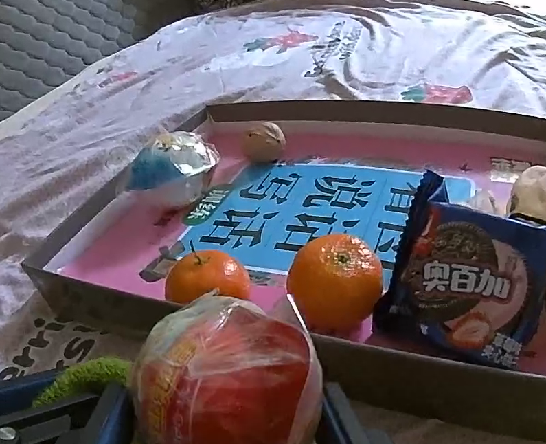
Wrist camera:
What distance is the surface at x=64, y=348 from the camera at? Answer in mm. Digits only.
199
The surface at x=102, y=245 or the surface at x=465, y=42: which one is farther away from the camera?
surface at x=465, y=42
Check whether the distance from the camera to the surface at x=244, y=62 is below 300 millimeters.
no
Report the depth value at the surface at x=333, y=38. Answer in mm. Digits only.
572
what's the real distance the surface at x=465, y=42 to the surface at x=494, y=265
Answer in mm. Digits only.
490
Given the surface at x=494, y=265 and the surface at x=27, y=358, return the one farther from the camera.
surface at x=27, y=358
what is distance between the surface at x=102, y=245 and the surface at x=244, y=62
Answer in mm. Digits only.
381
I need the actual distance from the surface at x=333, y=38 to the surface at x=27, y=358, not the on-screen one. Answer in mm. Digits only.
556
